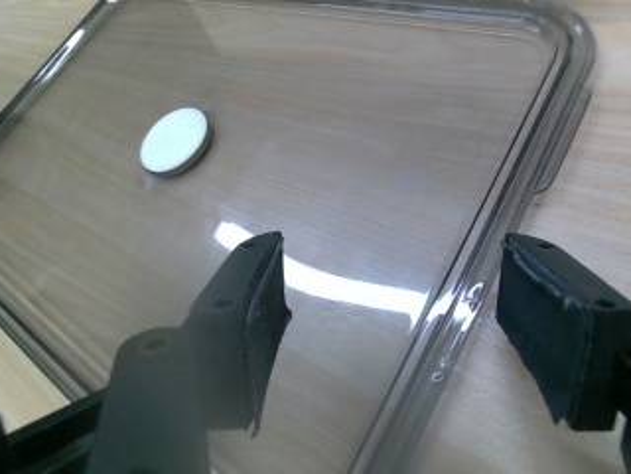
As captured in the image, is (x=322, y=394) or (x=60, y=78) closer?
(x=322, y=394)

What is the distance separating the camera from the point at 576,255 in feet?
0.37

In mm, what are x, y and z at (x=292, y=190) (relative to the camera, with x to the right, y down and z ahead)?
(-8, -18, 167)

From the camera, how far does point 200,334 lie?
7.0 centimetres

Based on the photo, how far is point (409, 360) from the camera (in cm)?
12.1

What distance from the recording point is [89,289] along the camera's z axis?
19.0 cm

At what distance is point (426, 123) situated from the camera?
0.508 ft

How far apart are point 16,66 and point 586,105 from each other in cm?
36.7

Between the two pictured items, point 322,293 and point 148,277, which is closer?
point 322,293

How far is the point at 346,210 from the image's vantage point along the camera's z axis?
15.3 cm

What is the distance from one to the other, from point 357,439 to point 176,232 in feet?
0.36

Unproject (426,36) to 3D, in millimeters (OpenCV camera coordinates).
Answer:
(46, -83, 174)

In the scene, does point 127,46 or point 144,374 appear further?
point 127,46

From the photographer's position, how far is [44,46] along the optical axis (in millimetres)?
322

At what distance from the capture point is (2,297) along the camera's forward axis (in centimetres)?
21.2

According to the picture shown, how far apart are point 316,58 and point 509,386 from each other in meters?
0.16

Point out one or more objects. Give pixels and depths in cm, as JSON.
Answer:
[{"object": "disc", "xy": [174, 141], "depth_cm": 20.6}]

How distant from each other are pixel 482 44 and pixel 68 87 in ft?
0.81
